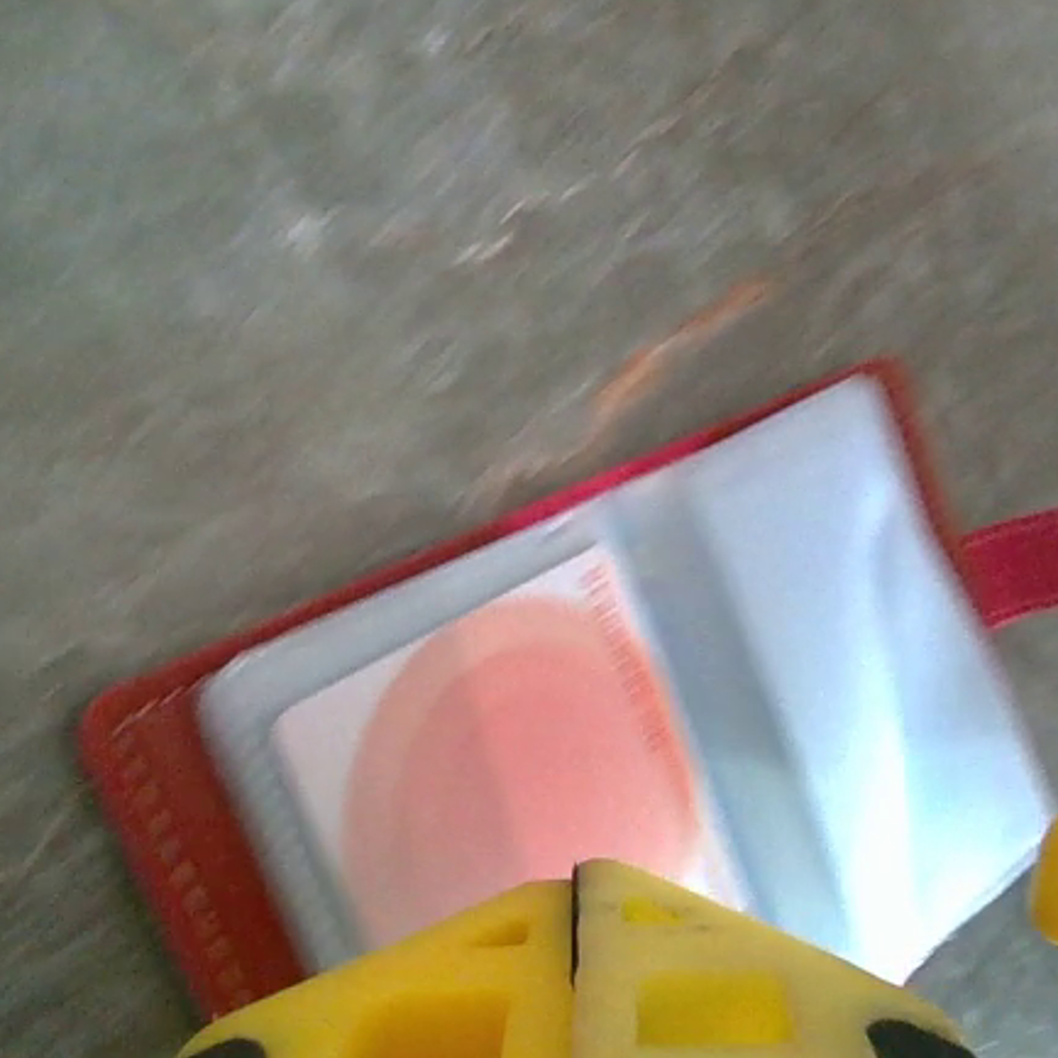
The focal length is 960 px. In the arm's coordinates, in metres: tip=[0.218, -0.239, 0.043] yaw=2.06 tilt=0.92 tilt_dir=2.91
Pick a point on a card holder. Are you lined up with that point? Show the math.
Card holder: at (846, 621)
Where the gripper would land if lowered vertically: (455, 890)
Error right in the picture ≈ 0.079 m
Error up in the picture ≈ 0.037 m
Picture right, in the arm's axes = (cos(yaw), sin(yaw)) = (cos(2.06), sin(2.06)) = (-0.470, 0.883)
Picture up, in the arm's axes = (-sin(yaw), cos(yaw)) = (-0.883, -0.470)
Move = error right × picture right + error up × picture up = 0.079 × (-0.470, 0.883) + 0.037 × (-0.883, -0.470) = (-0.070, 0.052) m
Target = tip + move = (0.218, -0.239) + (-0.070, 0.052) = (0.148, -0.187) m
Length of the move = √((-0.070)² + 0.052²) = 0.087 m
Lined up (within 0.02 m)? 0.087 ≥ 0.02, so no
